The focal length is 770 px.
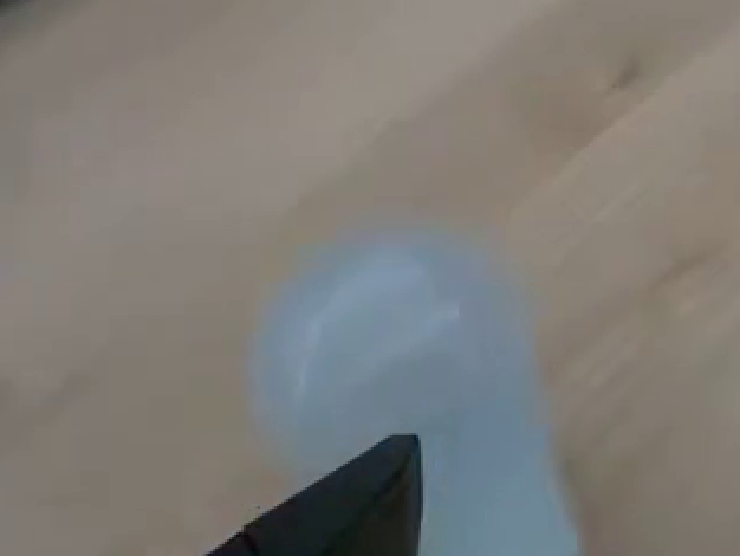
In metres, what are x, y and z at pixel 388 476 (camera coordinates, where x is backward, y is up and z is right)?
(-0.090, -0.023, 0.002)

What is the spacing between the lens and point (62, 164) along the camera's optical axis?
0.799ft

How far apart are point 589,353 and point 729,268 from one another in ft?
0.14

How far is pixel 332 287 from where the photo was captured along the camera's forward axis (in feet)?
0.68

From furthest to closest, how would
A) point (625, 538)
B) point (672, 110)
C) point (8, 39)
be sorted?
1. point (8, 39)
2. point (672, 110)
3. point (625, 538)

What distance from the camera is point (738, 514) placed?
15.8 centimetres

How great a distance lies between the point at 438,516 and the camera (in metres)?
0.17

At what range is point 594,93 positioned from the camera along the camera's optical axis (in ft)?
0.71

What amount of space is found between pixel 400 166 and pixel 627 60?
7.4cm

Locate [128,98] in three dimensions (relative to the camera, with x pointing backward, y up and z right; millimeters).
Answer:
(-250, 52, -69)

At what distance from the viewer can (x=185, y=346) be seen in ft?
0.68

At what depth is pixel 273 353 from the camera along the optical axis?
20.2 centimetres

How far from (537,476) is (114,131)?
0.16 metres

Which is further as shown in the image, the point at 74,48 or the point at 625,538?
the point at 74,48

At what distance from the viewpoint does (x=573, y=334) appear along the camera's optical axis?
0.19 meters

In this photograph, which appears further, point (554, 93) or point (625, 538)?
point (554, 93)

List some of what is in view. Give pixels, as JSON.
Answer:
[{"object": "white lightbulb", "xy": [412, 422]}]

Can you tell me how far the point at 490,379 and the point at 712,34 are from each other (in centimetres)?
12.6
